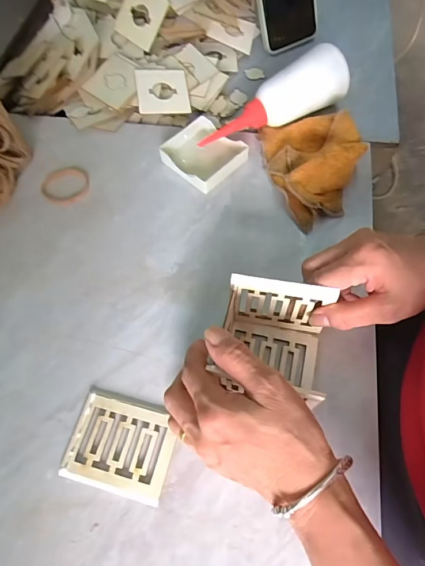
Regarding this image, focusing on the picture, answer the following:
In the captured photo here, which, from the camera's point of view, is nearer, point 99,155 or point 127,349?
point 127,349

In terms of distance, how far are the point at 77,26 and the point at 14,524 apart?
58.6 centimetres

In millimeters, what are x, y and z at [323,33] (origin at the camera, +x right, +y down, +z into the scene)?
(154, -347, 527)

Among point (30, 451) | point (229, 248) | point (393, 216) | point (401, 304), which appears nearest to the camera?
point (401, 304)

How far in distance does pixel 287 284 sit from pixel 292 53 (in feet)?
1.294

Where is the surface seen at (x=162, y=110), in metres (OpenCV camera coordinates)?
(-0.061, -0.208, 0.459)

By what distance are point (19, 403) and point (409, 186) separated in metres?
1.292

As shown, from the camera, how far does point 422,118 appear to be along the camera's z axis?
1.372 meters

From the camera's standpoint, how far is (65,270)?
0.380m

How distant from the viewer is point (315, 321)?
0.301 meters

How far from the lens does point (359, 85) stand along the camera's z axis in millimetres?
476

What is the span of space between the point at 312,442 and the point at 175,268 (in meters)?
0.210

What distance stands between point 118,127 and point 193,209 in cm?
16.0

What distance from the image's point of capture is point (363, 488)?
10.92 inches

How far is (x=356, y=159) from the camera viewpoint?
0.376 metres

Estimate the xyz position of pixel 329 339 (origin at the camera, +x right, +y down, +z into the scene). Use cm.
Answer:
(10.2, 5.0, 33.4)

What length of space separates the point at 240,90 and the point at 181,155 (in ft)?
0.461

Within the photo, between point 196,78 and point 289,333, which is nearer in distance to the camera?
point 289,333

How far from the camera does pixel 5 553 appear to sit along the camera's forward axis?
0.906 ft

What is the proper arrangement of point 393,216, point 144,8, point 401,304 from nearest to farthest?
point 401,304
point 144,8
point 393,216

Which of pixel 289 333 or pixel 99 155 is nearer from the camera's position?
pixel 289 333

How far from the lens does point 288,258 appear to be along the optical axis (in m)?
0.370

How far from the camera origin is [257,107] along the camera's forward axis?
1.405 ft
